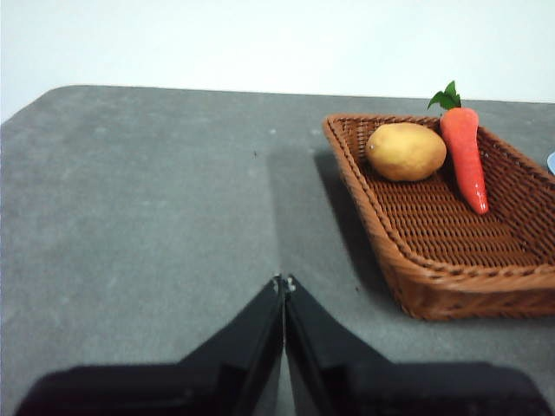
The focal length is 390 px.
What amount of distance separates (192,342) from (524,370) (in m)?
0.215

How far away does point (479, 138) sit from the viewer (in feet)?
1.461

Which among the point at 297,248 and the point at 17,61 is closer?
the point at 297,248

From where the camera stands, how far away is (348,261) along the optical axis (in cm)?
33.3

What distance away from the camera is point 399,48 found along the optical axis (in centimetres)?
71.1

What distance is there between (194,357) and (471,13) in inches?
31.15

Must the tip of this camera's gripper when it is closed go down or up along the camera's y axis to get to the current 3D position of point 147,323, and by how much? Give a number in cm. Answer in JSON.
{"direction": "down", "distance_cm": 5.0}

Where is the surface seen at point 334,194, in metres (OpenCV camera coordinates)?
(0.054, -0.015, 0.427)

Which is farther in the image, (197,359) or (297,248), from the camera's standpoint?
(297,248)

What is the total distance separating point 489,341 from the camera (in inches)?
10.76

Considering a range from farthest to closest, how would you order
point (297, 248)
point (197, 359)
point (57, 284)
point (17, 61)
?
point (17, 61), point (297, 248), point (57, 284), point (197, 359)

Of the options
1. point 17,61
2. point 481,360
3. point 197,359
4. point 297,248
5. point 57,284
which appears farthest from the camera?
point 17,61

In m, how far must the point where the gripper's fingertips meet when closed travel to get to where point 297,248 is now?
0.211

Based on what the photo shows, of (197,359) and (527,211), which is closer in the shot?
(197,359)

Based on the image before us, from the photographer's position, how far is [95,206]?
0.371m

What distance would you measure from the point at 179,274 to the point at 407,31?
61.1 centimetres

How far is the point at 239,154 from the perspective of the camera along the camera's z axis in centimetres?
49.3

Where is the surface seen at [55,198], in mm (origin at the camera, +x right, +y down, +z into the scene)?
(-218, -9, 377)

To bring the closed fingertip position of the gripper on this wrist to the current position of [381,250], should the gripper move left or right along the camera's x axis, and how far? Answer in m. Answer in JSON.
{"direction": "right", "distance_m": 0.066}

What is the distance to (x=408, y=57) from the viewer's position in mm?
723

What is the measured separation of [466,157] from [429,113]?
319 mm

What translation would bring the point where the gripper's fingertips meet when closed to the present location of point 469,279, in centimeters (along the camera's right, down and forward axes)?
(11.1, 1.5, 10.4)

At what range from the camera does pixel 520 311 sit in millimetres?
285

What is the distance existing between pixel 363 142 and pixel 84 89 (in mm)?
501

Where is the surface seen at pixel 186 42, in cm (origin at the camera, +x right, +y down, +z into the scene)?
(-16.5, -28.1, 66.7)

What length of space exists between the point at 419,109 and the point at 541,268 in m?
0.516

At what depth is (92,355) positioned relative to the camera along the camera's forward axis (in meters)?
0.240
